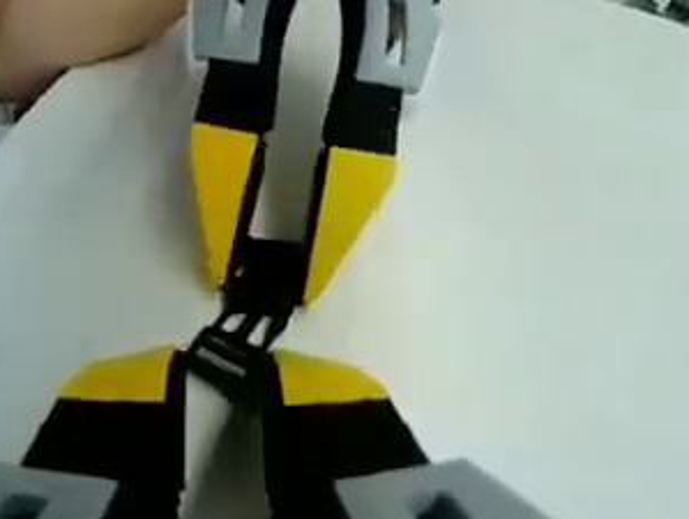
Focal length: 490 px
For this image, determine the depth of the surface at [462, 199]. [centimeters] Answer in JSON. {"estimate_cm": 20.0}
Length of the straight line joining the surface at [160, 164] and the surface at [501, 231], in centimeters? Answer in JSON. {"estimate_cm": 14.1}
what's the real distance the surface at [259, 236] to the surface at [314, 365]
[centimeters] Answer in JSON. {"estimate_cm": 7.3}
